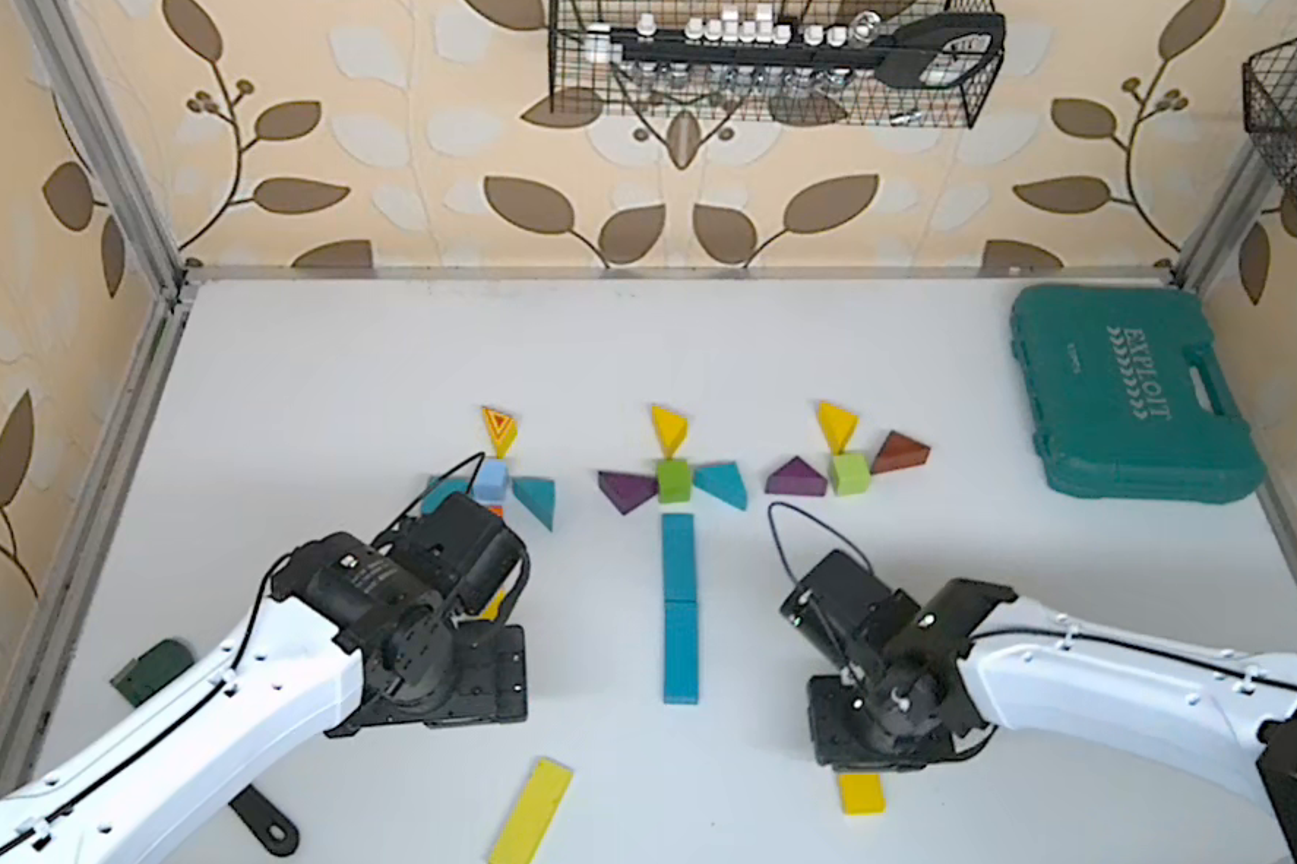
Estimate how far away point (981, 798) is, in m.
0.865
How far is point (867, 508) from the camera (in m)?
1.041
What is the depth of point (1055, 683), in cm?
56.8
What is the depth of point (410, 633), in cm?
56.2
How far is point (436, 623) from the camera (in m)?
0.582
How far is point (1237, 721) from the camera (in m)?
0.485
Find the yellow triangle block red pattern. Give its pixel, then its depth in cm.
(502, 429), 106.4 cm
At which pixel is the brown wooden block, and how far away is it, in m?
(900, 451), 1.044 m
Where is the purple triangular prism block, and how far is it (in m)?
(626, 490), 1.034 m
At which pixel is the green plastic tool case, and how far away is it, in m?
(1128, 393), 1.057 m
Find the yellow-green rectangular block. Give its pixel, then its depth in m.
(535, 810), 0.858 m
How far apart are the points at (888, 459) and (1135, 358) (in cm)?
27.6
